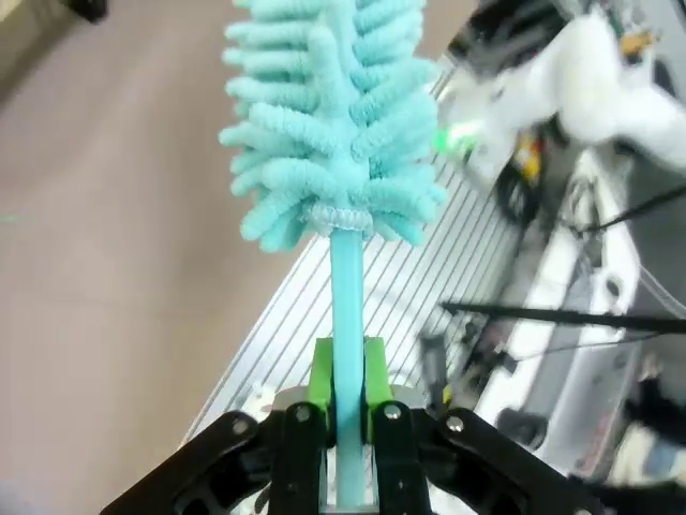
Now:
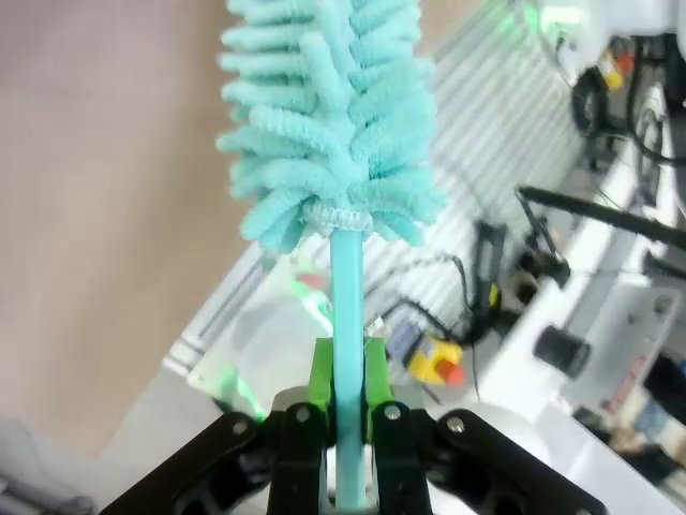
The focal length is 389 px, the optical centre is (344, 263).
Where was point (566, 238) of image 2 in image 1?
[508, 328]
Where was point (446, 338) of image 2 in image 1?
hidden
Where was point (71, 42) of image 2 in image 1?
[68, 265]
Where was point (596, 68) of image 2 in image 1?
[513, 163]
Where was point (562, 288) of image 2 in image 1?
[512, 372]
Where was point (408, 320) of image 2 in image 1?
hidden
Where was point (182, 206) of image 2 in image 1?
[161, 371]
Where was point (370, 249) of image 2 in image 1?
hidden
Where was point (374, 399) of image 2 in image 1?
on the gripper
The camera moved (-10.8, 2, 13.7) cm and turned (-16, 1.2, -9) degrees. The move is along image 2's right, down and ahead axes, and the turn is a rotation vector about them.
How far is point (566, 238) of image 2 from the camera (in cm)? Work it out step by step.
Match in image 1: (508, 328)
Lens distortion: too large to triangulate
Depth by eye ≈ 69.7 cm
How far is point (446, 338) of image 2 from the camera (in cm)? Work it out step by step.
Match in image 1: hidden, so can't triangulate
Depth by eye ≈ 69.9 cm
